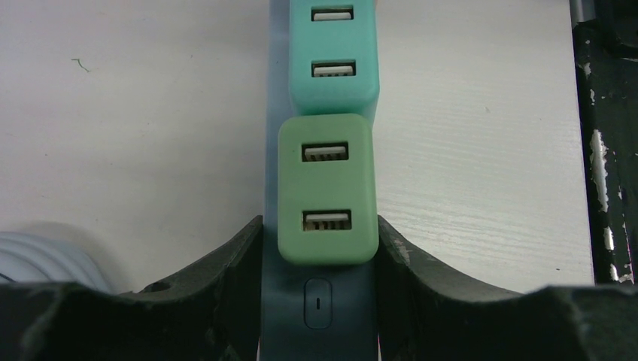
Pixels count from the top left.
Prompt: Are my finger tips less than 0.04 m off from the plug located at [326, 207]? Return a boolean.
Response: false

